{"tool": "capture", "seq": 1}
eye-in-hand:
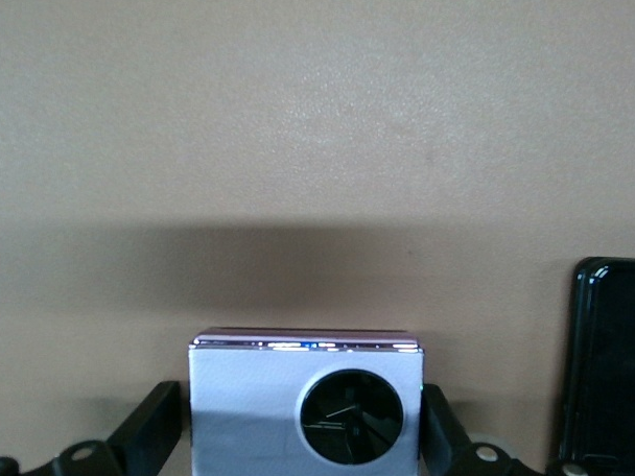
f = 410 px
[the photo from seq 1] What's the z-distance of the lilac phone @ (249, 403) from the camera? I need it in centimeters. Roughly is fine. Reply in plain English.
Approximately 13 centimeters.
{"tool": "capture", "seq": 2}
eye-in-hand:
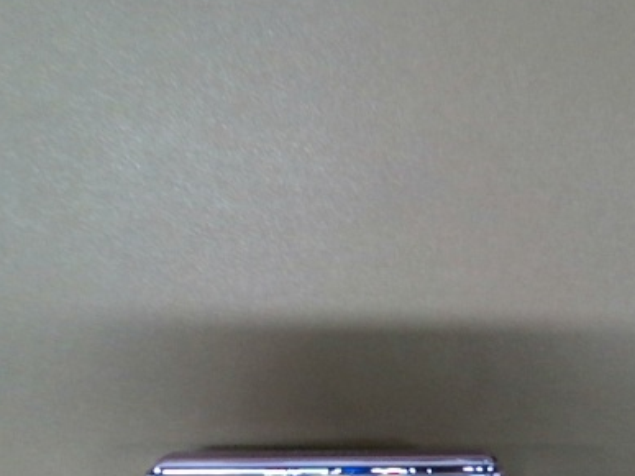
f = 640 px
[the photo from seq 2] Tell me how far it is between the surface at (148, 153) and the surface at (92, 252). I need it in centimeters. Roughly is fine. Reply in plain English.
Around 3 centimeters, point to point.
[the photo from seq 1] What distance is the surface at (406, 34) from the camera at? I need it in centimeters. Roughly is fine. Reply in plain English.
Depth: 13 centimeters.
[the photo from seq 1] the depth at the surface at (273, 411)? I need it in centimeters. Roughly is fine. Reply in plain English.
It's about 13 centimeters away.
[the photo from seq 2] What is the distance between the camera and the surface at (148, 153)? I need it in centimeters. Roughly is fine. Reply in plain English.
Maybe 16 centimeters.
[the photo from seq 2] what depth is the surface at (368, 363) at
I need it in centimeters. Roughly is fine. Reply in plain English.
15 centimeters from the camera.
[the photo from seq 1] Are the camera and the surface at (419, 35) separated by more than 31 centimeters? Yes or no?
no
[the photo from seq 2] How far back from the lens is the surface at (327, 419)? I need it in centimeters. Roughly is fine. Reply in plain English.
I'd estimate 15 centimeters.
